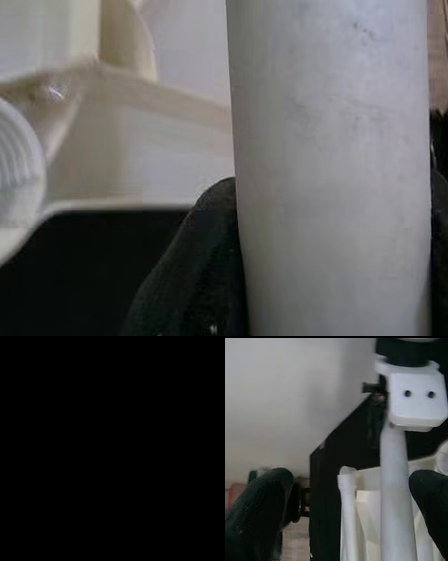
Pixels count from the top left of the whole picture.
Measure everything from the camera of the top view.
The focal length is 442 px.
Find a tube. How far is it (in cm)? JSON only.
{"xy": [325, 128], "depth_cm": 5.8}
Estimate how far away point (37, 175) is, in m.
0.134
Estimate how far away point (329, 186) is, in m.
0.058
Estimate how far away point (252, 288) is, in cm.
6.5
